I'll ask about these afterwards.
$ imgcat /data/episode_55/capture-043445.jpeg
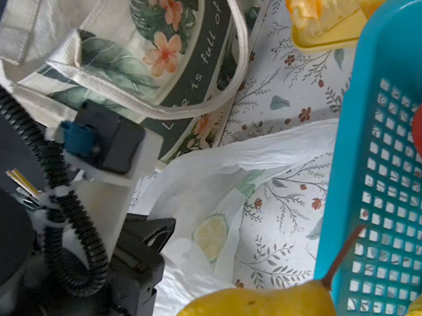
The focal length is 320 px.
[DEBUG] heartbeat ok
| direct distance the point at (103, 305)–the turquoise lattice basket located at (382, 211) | 19.2 cm. |
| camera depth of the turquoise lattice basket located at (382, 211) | 20.3 cm. |
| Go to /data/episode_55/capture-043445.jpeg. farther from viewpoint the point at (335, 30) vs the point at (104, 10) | The point at (335, 30). |
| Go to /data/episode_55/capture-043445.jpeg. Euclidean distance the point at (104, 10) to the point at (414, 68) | 23.4 cm. |
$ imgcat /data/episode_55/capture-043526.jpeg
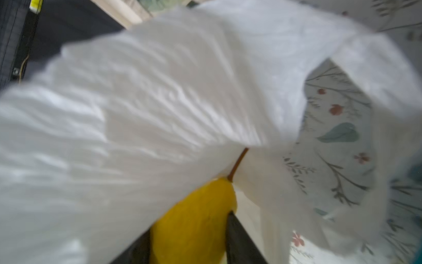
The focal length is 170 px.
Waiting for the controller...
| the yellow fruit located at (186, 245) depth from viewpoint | 7.9 cm. |
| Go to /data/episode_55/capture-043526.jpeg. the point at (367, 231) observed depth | 17.5 cm. |
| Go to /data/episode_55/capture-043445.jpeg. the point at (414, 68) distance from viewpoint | 21.9 cm. |
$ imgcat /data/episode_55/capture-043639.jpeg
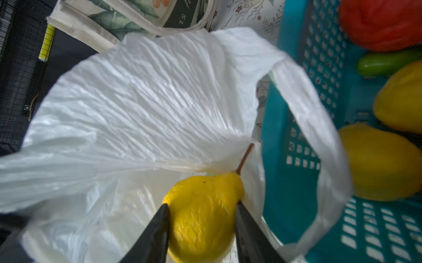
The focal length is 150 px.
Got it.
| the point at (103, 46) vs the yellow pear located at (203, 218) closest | The yellow pear located at (203, 218). |
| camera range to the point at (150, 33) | 25.3 cm. |
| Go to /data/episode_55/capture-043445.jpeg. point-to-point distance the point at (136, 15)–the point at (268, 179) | 20.5 cm. |
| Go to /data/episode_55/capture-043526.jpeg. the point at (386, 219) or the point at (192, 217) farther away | The point at (386, 219). |
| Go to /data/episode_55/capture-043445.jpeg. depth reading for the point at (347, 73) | 33.9 cm. |
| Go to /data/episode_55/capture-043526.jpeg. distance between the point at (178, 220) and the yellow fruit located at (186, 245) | 1.0 cm. |
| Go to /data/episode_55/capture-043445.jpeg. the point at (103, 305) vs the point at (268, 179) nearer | The point at (103, 305). |
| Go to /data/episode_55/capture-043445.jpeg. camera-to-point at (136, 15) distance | 28.4 cm. |
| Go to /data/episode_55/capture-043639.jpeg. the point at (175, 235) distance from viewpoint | 7.7 cm. |
